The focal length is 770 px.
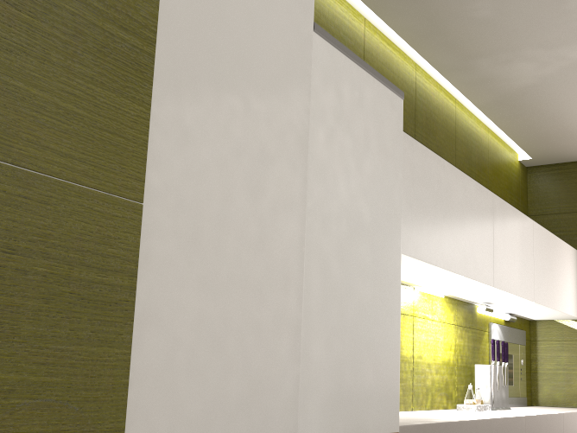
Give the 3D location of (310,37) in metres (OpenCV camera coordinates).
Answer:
(0.06, -0.44, 1.90)

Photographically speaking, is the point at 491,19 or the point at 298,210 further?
the point at 491,19

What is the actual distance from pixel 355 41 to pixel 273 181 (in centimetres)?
159

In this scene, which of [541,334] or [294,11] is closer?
[294,11]

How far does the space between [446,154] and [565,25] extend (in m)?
0.97

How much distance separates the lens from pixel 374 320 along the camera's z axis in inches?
81.5

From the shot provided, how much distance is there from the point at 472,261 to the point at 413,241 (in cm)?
59

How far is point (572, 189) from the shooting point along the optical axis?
16.2 ft

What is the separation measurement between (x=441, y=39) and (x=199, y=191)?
6.91ft

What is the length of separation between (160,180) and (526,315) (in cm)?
363

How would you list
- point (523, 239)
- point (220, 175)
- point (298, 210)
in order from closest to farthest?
1. point (220, 175)
2. point (298, 210)
3. point (523, 239)

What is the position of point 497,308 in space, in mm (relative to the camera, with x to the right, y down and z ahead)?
(1183, 522, 4261)

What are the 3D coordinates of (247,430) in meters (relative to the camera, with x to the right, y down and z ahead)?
(-0.08, 0.44, 1.56)

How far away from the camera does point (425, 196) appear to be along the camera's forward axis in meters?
2.77

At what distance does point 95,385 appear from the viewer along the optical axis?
4.06 ft

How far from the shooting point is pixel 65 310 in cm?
120

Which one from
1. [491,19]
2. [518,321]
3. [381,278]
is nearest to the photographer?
[381,278]

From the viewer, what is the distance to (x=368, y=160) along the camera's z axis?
2.12 meters

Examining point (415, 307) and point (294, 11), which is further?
point (415, 307)

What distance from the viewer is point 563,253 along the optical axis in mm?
4448

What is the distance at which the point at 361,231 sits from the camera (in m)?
2.05

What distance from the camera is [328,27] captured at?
9.69 feet

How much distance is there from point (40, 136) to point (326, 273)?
87 centimetres
